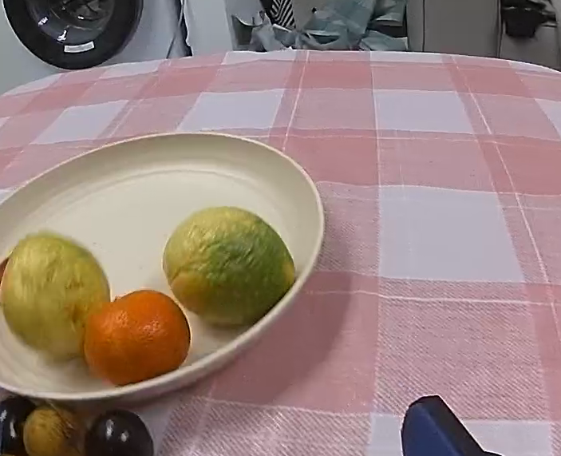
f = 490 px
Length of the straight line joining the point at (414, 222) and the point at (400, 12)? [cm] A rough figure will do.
160

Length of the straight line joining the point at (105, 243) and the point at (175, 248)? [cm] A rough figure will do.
9

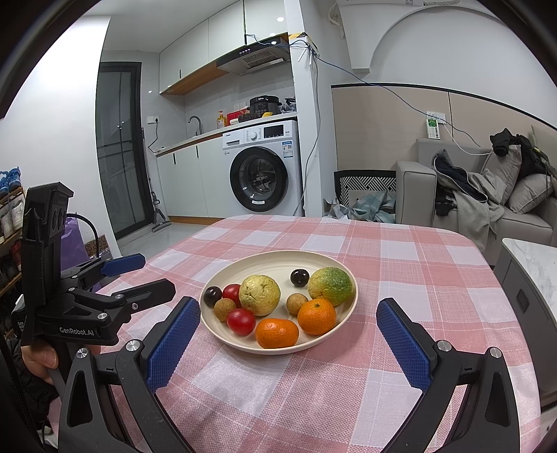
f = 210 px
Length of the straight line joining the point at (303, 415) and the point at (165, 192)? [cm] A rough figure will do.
266

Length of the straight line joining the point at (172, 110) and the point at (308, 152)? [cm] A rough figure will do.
206

